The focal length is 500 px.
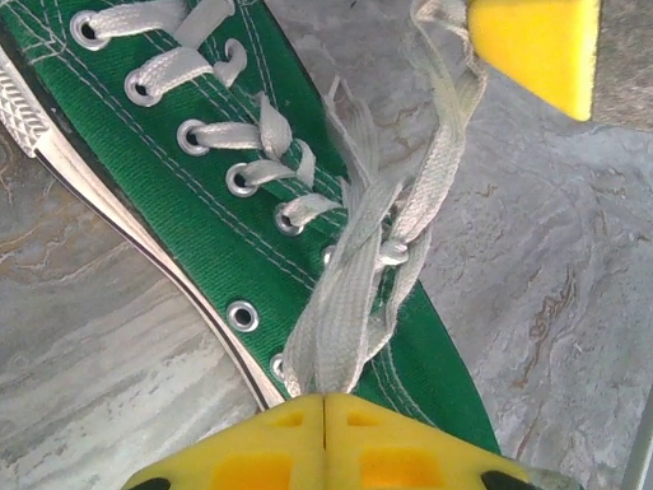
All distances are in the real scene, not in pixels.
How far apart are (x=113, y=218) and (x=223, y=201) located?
0.107ft

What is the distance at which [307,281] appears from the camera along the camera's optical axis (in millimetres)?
135

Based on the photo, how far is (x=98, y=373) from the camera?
0.14 meters

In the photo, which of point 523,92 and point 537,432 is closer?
point 537,432

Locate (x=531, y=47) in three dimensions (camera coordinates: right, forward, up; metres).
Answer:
(0.050, 0.121, 0.048)

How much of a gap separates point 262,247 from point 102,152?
47 millimetres

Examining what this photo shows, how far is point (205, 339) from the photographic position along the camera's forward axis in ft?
0.52

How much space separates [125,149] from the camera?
121mm

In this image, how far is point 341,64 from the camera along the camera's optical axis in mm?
212

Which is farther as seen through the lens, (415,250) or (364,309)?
(415,250)

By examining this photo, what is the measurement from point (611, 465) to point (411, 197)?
0.21m

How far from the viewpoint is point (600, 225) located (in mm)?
286

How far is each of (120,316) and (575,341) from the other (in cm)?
21.6

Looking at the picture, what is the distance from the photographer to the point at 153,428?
146 millimetres

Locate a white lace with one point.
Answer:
(344, 298)

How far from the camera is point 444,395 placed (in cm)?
15.7

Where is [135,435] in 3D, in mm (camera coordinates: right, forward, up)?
(-55, 143, -55)

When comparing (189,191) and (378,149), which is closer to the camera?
(189,191)
